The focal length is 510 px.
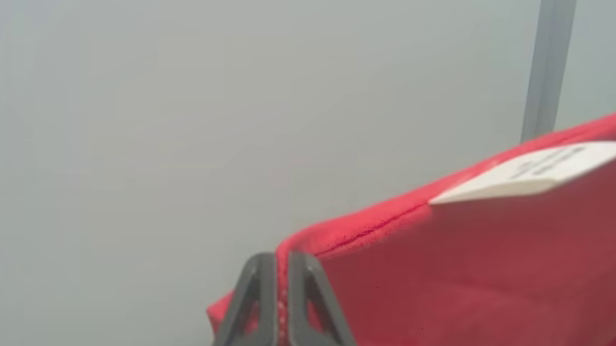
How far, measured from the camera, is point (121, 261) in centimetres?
47.5

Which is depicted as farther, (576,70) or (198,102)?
(576,70)

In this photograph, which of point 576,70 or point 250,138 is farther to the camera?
point 576,70

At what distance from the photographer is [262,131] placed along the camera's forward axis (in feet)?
1.667

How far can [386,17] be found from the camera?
1.775ft

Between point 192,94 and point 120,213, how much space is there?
126mm

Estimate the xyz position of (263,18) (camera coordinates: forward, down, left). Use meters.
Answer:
(0.474, -0.141, 0.041)

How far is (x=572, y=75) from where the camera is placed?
2.360 feet

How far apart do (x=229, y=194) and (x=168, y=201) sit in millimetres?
61

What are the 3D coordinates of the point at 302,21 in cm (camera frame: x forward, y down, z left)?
(49.4, -14.3, 0.7)

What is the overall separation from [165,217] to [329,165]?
0.182m

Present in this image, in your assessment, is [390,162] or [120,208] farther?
[390,162]

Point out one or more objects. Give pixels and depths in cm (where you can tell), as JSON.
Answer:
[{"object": "white care label", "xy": [529, 170]}, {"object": "pale wall", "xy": [42, 42], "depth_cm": 38.7}, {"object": "garment", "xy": [559, 270]}]

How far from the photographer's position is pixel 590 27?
0.710m

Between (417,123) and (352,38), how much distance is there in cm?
13.6

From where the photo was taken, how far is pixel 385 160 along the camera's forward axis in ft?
1.955

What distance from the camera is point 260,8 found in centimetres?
47.0

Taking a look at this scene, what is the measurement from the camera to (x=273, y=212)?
542mm
